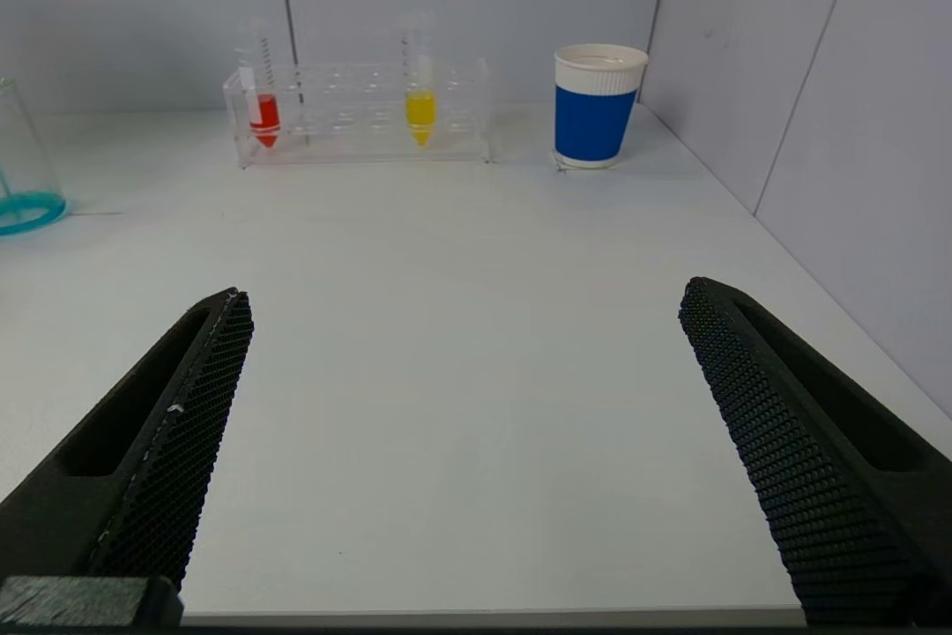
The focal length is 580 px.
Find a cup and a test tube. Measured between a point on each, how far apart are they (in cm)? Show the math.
Cup: at (599, 69), depth ≈ 45.9 cm
Test tube: at (255, 58), depth ≈ 49.3 cm
Gap across the image ≈ 28.8 cm
Depth gap = 49.3 − 45.9 = 3.4 cm
Distance = √(gap across the image² + depth gap²) = √(28.8² + 3.4²) = 29.0 cm
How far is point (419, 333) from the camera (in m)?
0.34
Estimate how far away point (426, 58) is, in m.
0.56
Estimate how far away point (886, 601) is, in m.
0.07
